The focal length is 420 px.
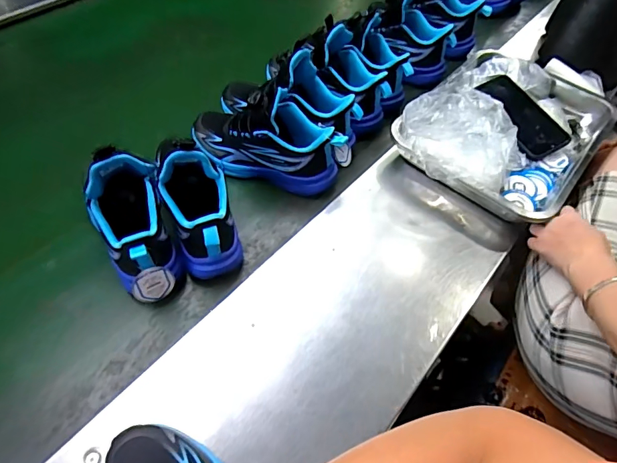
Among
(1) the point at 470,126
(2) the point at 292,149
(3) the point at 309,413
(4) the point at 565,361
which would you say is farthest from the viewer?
(1) the point at 470,126

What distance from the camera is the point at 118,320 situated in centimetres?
53.2

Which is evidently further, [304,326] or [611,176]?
[611,176]

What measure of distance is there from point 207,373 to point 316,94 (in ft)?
1.467

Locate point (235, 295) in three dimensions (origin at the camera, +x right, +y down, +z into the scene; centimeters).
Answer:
(-9.0, 7.9, 52.5)

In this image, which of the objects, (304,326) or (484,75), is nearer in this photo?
(304,326)

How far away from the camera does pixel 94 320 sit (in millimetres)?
531

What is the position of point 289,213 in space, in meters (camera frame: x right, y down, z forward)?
(-0.029, -0.027, 0.635)

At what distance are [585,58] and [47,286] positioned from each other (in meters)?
1.044

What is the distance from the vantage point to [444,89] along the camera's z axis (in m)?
0.654

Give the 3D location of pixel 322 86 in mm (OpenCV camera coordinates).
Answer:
(22, -228, 668)

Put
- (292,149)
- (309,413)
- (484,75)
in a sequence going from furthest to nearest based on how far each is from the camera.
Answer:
1. (484,75)
2. (292,149)
3. (309,413)

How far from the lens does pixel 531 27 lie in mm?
963

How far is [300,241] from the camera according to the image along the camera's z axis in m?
0.580

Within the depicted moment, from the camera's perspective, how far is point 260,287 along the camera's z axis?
0.534 metres

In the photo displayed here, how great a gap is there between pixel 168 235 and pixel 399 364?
1.069ft

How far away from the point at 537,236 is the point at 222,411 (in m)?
0.462

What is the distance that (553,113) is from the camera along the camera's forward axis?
27.73 inches

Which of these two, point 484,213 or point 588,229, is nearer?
point 588,229

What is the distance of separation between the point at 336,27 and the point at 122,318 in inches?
20.55

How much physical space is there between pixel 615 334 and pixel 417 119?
0.348 m

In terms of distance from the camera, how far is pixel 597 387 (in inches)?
18.65

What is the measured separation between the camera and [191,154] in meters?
0.506
